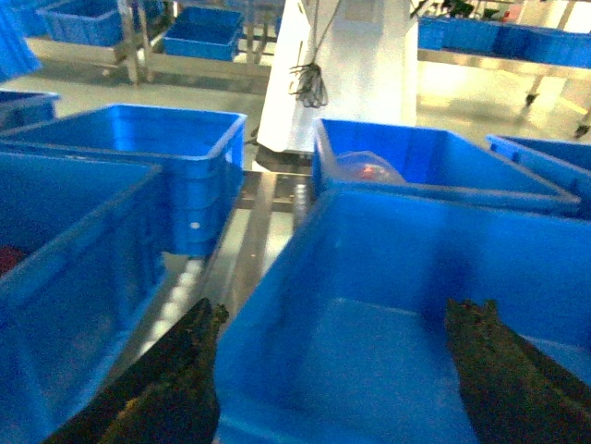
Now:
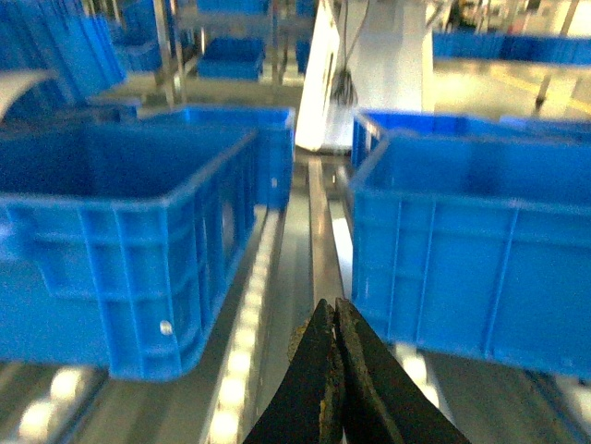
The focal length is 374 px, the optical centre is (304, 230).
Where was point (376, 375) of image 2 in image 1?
on the gripper
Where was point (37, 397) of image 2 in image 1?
out of view
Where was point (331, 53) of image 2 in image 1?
[301, 41]
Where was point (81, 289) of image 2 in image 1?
out of view
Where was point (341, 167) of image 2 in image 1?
[301, 184]
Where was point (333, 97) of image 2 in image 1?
[300, 95]
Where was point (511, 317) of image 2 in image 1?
out of view
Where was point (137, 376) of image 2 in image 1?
out of view
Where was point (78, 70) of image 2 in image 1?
out of view
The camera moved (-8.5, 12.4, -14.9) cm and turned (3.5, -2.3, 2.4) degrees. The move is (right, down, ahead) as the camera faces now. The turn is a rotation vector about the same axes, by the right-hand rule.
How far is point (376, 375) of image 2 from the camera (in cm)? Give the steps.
In image 1: it moves with the camera, so can't triangulate
Estimated depth ≈ 7.2 cm
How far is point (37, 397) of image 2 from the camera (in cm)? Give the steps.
In image 1: out of view, so can't triangulate
Estimated depth ≈ 34.3 cm
